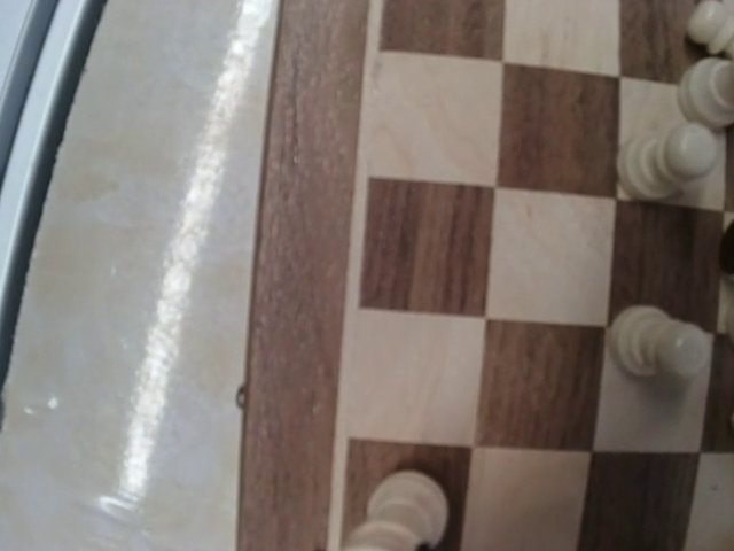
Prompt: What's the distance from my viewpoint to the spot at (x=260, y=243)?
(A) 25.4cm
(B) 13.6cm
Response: (B) 13.6cm

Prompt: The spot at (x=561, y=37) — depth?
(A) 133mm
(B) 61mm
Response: (A) 133mm

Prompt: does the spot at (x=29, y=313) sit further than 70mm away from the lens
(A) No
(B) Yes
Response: (B) Yes

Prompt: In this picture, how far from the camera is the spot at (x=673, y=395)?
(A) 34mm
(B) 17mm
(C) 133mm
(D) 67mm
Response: (C) 133mm

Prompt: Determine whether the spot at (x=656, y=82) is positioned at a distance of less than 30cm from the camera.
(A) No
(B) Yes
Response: (B) Yes

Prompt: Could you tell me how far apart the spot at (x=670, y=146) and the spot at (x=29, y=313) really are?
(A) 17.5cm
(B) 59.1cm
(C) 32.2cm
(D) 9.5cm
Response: (A) 17.5cm

